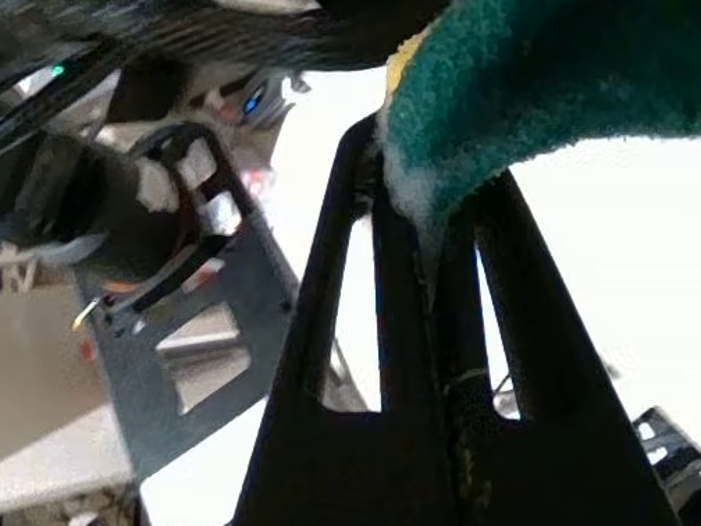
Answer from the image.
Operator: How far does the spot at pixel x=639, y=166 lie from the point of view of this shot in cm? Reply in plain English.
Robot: Somewhere near 34.3 centimeters.
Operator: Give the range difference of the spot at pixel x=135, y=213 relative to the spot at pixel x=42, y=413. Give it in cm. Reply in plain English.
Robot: My estimate is -139.9 centimeters.
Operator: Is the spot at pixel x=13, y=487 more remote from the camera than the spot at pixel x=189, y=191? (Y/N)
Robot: Y
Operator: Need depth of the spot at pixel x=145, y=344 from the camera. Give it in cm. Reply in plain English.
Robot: I'd say 61.3 centimeters.
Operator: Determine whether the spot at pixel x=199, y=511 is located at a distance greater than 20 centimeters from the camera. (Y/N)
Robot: Y
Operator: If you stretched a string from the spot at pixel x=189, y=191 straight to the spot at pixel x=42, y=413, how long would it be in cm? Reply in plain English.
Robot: That's roughly 151.6 centimeters.
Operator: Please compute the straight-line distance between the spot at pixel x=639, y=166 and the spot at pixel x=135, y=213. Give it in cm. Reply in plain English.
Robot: Around 33.3 centimeters, point to point.
